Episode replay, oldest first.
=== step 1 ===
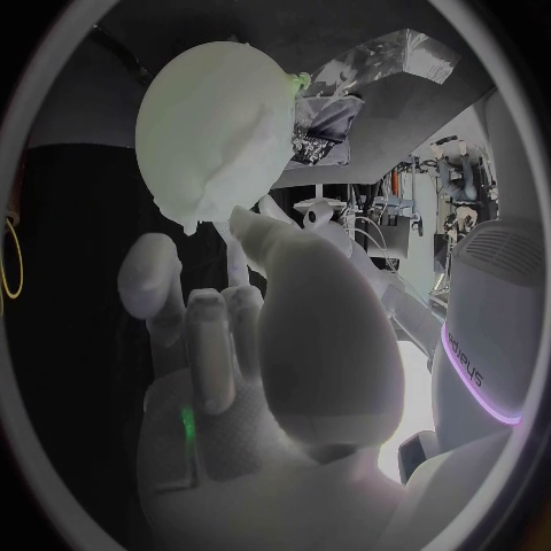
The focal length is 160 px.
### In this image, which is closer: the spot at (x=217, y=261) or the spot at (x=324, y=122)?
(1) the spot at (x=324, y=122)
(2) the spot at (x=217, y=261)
1

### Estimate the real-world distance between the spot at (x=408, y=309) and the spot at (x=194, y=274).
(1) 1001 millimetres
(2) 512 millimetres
1

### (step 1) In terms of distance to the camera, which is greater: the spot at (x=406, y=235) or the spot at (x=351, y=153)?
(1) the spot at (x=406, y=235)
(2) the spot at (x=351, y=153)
1

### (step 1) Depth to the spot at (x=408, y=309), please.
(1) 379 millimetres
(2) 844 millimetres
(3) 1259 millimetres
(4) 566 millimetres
1

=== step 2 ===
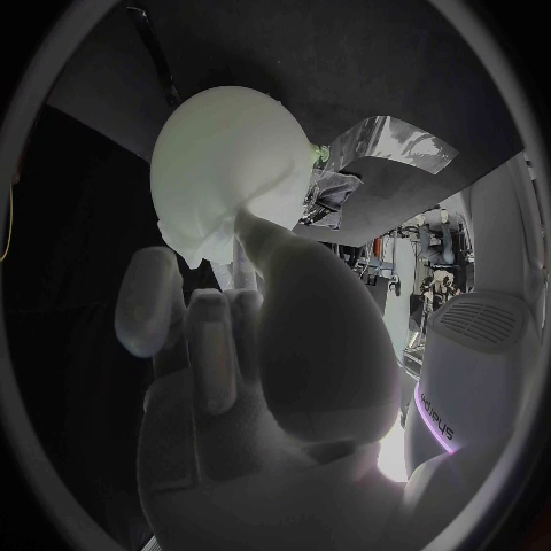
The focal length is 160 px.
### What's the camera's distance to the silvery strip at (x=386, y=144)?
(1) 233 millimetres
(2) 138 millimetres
2

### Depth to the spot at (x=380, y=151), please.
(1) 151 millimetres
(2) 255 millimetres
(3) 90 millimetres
1

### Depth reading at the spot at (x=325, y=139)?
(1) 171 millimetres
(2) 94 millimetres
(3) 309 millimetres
1

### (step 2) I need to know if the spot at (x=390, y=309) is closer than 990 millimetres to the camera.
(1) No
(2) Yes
1

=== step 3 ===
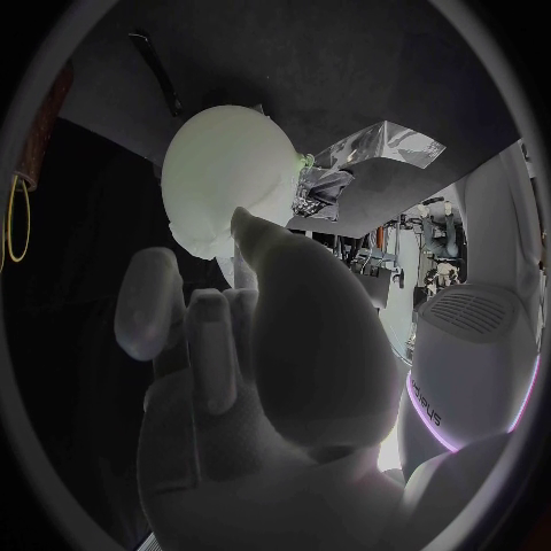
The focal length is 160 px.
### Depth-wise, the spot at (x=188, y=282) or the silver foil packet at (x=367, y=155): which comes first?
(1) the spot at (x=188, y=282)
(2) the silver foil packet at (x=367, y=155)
2

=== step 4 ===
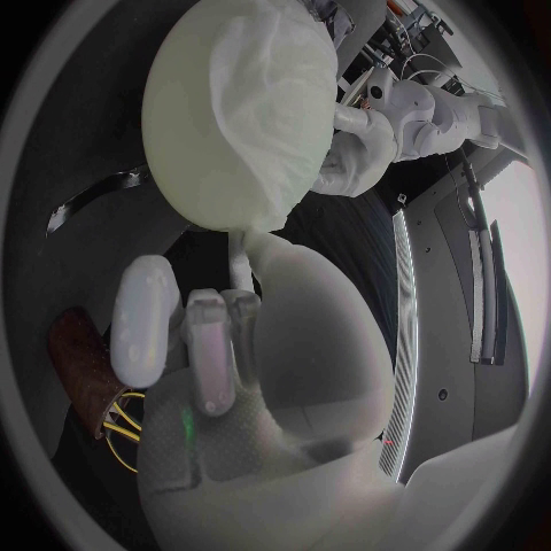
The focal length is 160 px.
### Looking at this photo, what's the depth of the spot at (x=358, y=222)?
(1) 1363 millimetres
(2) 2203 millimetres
1

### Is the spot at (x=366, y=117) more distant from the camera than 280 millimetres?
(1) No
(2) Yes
1

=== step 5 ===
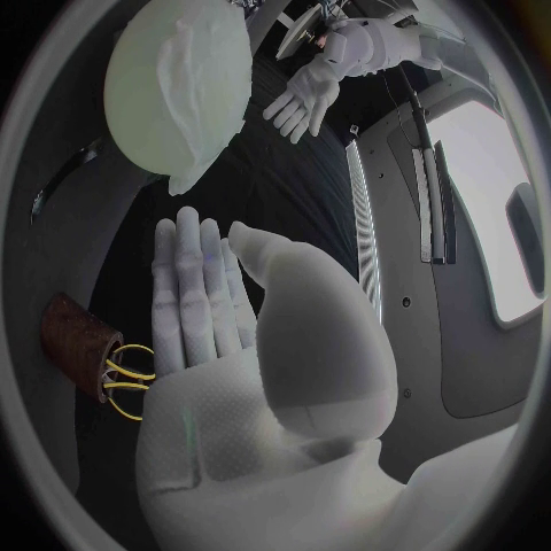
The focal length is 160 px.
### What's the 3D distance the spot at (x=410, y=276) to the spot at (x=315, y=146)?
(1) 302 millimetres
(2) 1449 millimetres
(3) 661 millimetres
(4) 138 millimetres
2

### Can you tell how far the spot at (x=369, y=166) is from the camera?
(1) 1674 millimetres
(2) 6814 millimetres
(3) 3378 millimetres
1

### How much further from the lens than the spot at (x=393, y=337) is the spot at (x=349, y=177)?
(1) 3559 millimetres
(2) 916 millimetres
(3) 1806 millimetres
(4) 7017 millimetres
2

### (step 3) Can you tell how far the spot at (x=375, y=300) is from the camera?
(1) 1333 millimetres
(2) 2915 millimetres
1

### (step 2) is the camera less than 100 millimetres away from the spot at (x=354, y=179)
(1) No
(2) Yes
1

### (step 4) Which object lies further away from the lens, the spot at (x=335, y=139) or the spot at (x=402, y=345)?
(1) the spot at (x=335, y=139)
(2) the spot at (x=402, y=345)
2

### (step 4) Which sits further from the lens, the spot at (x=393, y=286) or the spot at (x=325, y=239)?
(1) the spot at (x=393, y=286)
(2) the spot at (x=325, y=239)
1

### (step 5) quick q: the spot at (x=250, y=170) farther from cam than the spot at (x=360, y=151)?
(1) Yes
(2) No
2

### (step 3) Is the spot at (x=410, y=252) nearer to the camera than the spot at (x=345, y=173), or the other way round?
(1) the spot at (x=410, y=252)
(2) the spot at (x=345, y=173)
2

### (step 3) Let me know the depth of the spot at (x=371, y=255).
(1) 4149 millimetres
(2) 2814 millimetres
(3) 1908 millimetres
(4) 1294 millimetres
4

